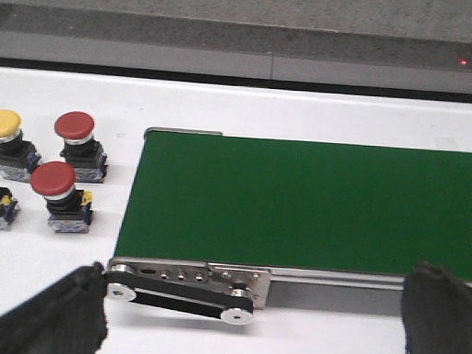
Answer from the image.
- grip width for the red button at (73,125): 36 mm.
